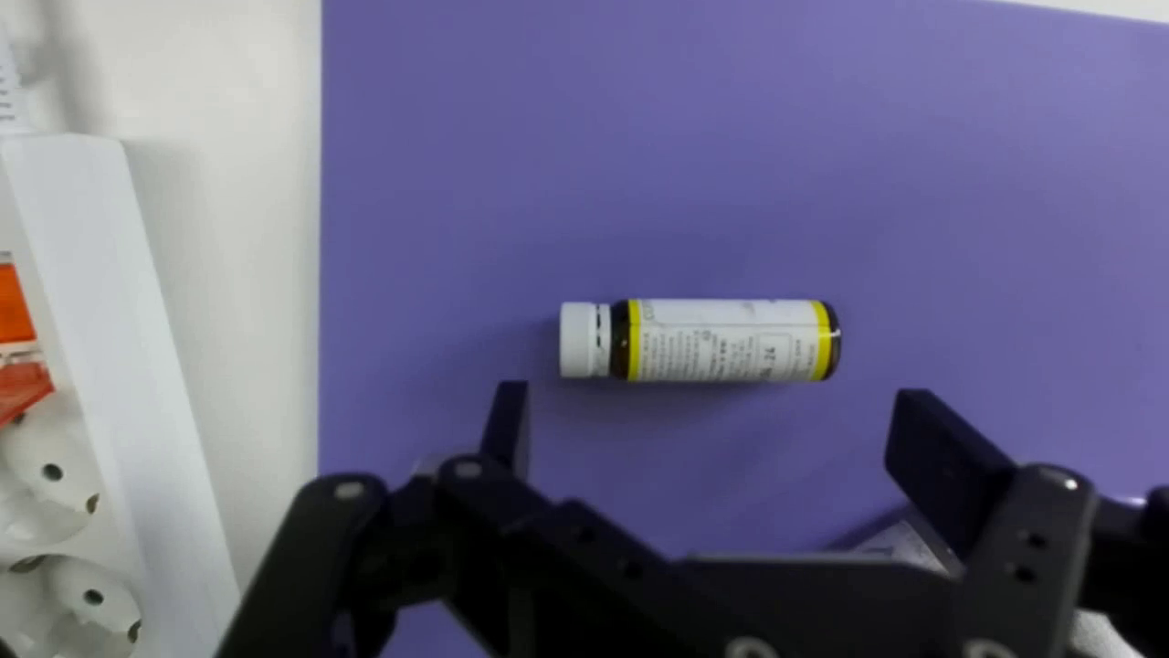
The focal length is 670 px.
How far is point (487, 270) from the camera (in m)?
0.207
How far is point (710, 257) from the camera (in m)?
0.208
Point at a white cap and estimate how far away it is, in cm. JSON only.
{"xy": [586, 339], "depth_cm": 18.9}
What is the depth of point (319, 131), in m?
0.195
